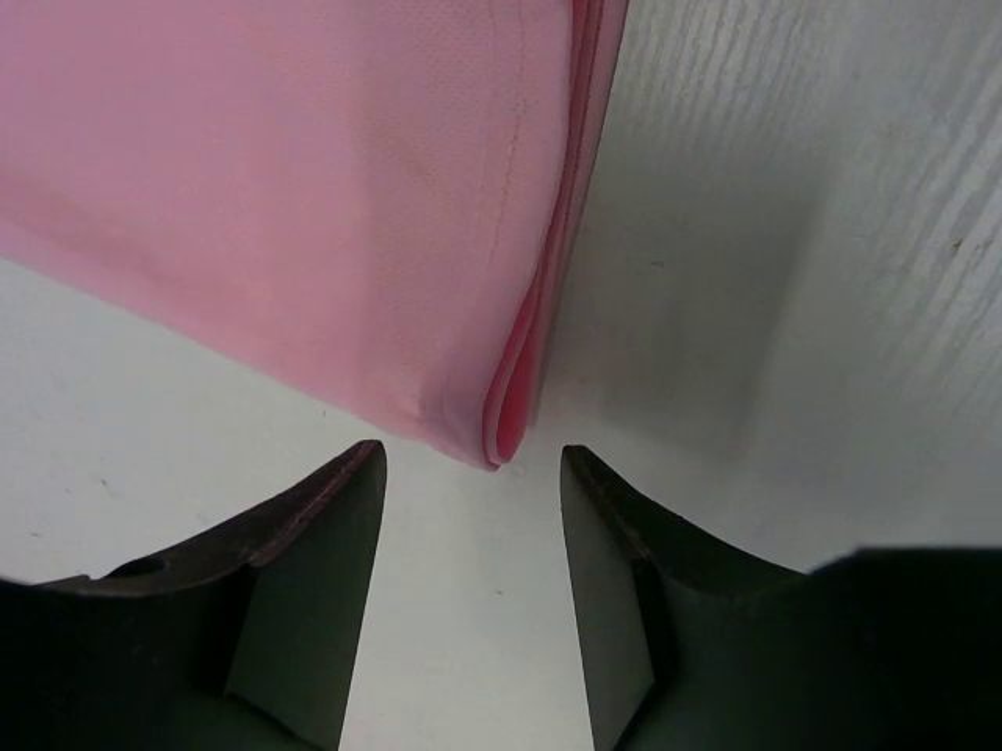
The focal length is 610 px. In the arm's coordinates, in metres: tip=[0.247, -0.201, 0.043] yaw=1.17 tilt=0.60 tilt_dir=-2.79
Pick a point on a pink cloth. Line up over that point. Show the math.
Pink cloth: pixel (332, 188)
Where the gripper would land: (491, 434)
Gap right in the image ≈ -0.052 m
Gap up in the image ≈ 0.056 m
Image right, in the arm's axes = (cos(yaw), sin(yaw)) = (cos(1.17), sin(1.17)) = (0.390, 0.921)
Image up, in the arm's axes = (-sin(yaw), cos(yaw)) = (-0.921, 0.390)
Move = gap right × image right + gap up × image up = -0.052 × (0.390, 0.921) + 0.056 × (-0.921, 0.390) = (-0.072, -0.026) m
Goal = tip + move = (0.247, -0.201) + (-0.072, -0.026) = (0.175, -0.227) m
Distance to move = √((-0.072)² + (-0.026)²) = 0.077 m
Lined up to begin with (within 0.02 m)? 0.077 ≥ 0.02, so no
